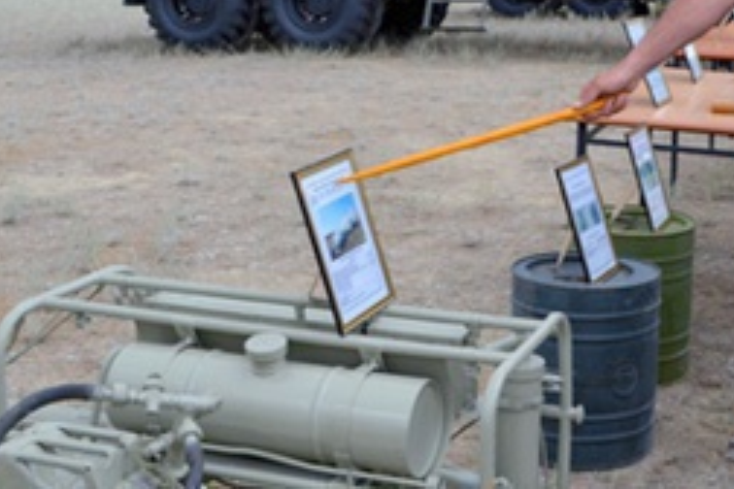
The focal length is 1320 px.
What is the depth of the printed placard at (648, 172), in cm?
344.7
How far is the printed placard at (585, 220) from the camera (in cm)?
296.1
